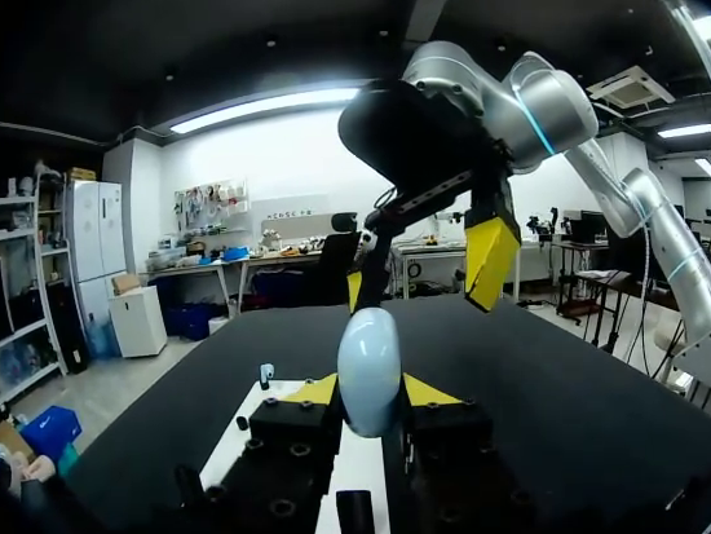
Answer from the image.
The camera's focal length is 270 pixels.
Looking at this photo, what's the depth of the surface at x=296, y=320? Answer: The surface at x=296, y=320 sits about 2.0 feet away.
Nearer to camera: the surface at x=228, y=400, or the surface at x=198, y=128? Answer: The nearer one is the surface at x=228, y=400.
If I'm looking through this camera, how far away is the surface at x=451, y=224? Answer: 8.9 feet or so.
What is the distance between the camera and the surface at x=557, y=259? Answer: Roughly 9.8 feet.
